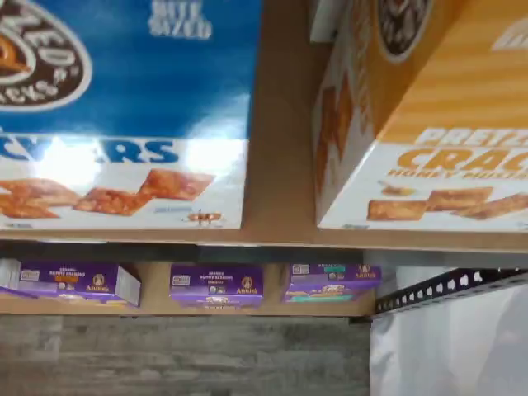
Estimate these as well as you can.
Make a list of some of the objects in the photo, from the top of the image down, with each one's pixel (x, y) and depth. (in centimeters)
blue cracker box: [115, 114], 15.1 cm
orange cracker box: [420, 120], 15.4 cm
purple snack box: [10, 269], 78.3 cm
purple snack box: [304, 282], 74.6 cm
purple snack box: [89, 283], 72.3 cm
black perforated metal rail: [457, 283], 60.2 cm
purple snack box: [195, 285], 73.0 cm

